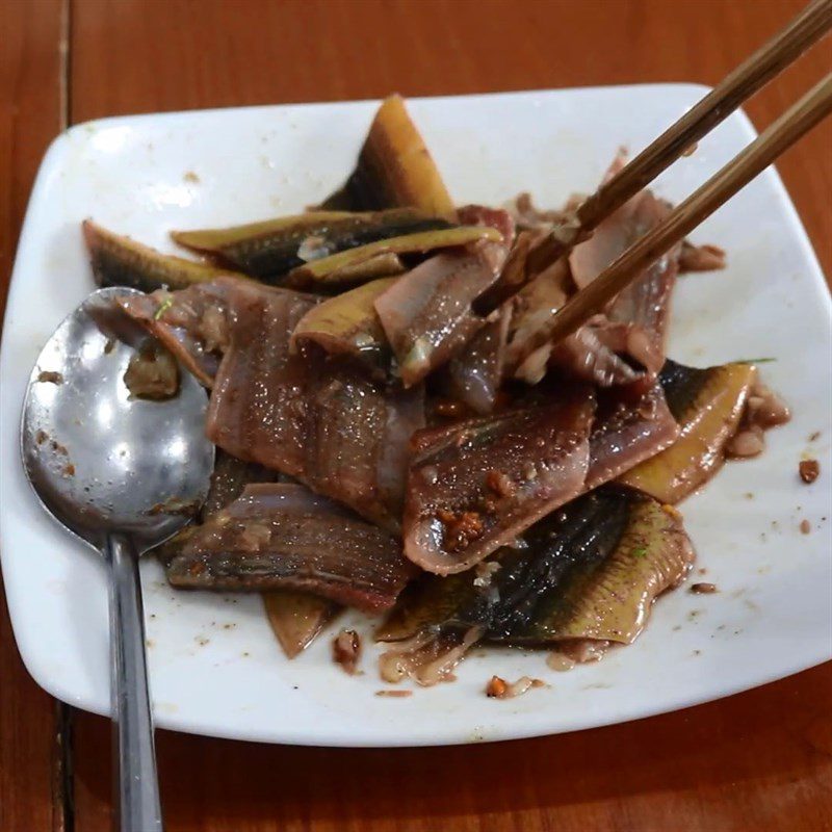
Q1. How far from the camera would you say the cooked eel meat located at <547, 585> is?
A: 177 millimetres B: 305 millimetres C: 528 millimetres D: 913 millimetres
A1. B

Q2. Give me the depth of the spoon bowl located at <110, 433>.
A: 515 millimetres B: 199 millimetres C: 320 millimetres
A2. C

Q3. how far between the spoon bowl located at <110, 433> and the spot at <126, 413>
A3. 7 millimetres

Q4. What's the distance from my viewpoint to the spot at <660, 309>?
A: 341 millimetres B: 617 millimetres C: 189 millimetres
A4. A

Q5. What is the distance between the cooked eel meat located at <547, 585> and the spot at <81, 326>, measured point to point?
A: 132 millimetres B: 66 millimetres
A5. A

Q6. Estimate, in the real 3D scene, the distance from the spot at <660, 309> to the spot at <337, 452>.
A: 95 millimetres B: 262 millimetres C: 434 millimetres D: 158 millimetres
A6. A

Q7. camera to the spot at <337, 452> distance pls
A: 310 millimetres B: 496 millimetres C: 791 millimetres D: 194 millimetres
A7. A

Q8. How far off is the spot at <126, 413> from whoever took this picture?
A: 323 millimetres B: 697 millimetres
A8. A

